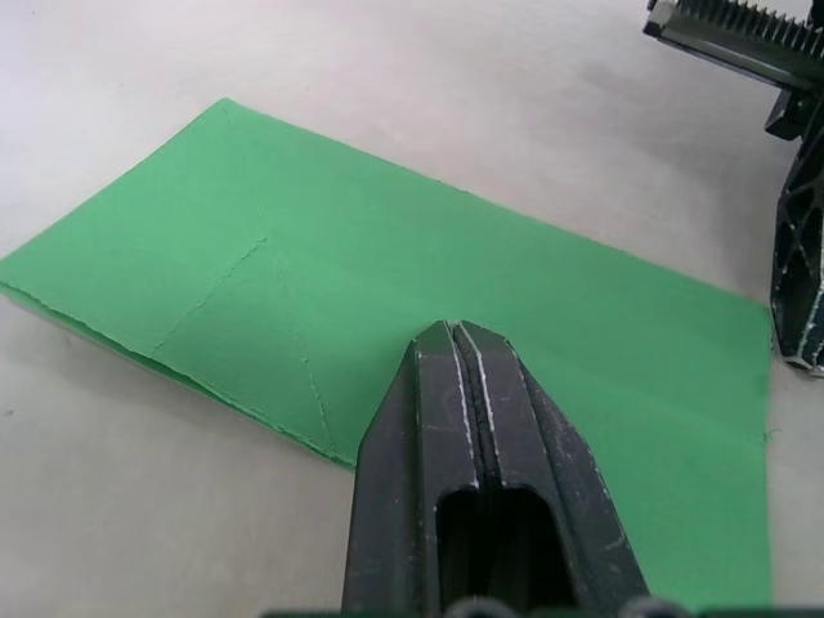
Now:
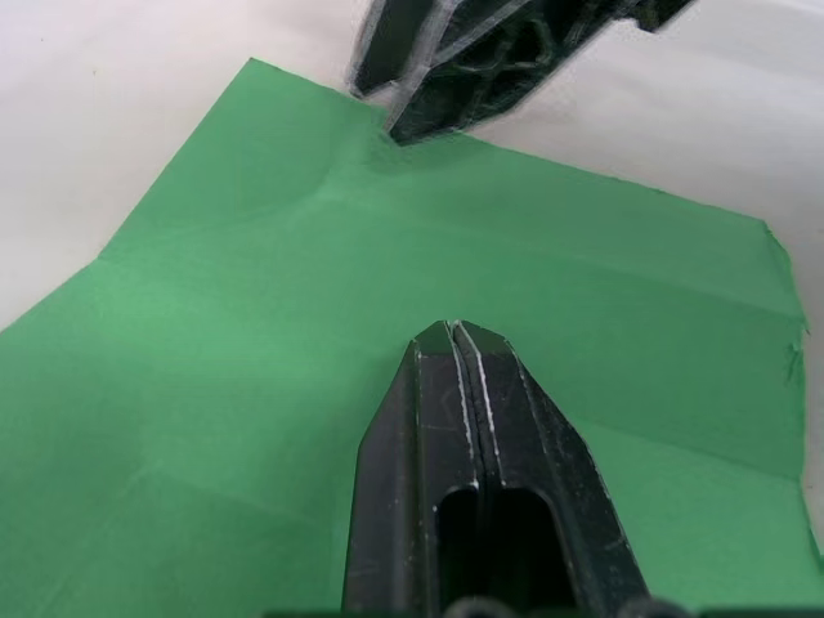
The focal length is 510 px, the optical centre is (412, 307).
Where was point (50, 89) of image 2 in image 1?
out of view
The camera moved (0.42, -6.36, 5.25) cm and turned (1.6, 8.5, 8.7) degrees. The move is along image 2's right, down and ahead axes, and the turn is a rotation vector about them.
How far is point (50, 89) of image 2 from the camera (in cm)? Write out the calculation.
Match in image 1: out of view, so can't triangulate
Depth by eye ≈ 13.4 cm
